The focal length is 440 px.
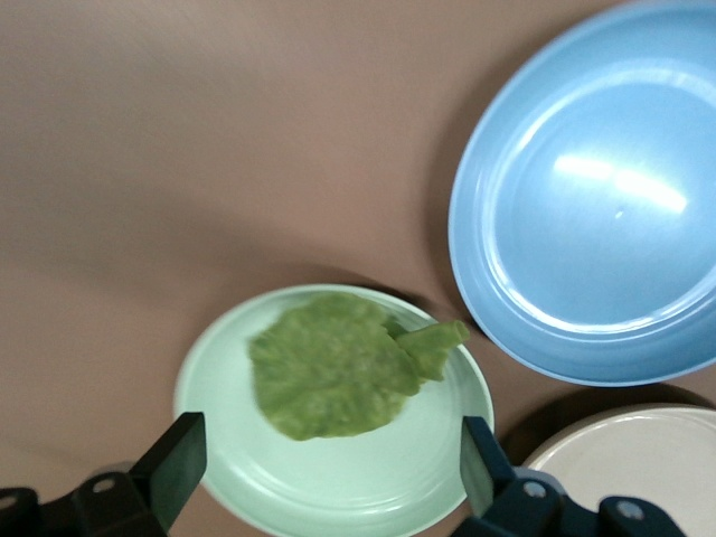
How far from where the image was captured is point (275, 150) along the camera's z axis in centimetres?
23.4

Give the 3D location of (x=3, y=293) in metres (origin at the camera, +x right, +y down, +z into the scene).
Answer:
(-0.226, 0.013, 0.272)

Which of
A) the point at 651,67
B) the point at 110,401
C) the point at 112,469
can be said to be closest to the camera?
the point at 651,67

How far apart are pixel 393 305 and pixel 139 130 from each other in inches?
6.62

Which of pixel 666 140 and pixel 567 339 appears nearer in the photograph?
pixel 666 140

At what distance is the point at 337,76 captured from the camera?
0.720ft

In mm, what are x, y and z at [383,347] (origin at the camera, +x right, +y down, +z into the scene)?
(12, 42, 244)

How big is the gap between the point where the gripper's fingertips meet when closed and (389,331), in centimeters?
8.9

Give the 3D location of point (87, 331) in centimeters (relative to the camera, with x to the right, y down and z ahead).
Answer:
(-17.7, 3.8, 27.9)

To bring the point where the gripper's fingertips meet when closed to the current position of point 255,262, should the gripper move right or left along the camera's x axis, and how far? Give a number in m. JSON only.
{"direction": "left", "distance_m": 0.052}

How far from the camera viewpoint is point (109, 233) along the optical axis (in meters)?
0.255

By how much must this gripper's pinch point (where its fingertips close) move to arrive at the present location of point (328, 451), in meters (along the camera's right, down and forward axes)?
(-0.012, 0.058, 0.128)

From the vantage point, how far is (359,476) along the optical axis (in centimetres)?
29.6

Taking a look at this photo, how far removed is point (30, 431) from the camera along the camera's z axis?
309mm

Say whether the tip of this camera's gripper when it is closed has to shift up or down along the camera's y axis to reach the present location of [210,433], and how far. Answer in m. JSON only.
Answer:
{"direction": "down", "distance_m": 0.043}

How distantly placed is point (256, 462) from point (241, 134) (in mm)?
214

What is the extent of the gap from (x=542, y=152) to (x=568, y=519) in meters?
0.173

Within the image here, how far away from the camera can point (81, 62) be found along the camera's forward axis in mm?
223

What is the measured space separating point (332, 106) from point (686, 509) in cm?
35.5

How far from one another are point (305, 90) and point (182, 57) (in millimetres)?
65

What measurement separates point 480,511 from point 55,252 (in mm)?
272

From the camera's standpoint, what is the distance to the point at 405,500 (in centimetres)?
29.4

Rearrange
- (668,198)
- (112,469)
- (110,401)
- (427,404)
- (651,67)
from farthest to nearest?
(112,469) → (110,401) → (427,404) → (668,198) → (651,67)

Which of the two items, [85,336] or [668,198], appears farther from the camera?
[85,336]

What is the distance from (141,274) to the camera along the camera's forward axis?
0.863 feet

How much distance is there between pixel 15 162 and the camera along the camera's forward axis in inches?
9.57

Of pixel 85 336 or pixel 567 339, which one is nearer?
pixel 567 339
